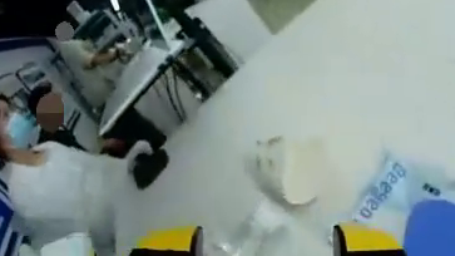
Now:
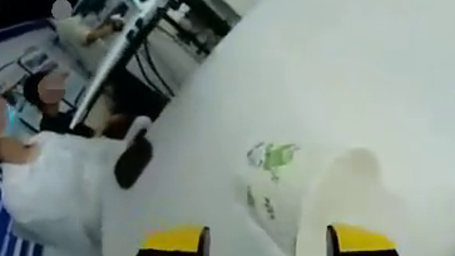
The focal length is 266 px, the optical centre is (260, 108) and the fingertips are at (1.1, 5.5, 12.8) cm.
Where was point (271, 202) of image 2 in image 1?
[271, 160]
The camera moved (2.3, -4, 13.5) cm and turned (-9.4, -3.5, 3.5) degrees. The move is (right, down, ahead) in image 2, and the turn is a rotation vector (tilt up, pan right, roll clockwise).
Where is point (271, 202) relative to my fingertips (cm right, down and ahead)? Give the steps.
Same point in image 1: (271, 160)
Lens distortion: small
With the camera's turn undone = (271, 160) rotated by (9.4, 3.5, -3.5) degrees = (289, 115)
Parallax in y = 115 - 202 = -87 px
Pixels from centre = 115 - 108 = 7 px
Depth = (focal length · move down - pixels from centre · move ahead) / parallax = (266 · (-4) - 7 · 13.5) / (-87) = (-1064 - 94.5) / (-87) = -1158.5 / (-87) = 13.3 cm
Right of the camera ≈ 0.5 cm
Down from the camera ≈ 4.9 cm
Offset = (right, down, depth) - fingertips = (0.5, 4.9, 13.3) - (1.1, 5.5, 12.8) = (-0.6, -0.6, 0.5) cm
Between the fingers? yes
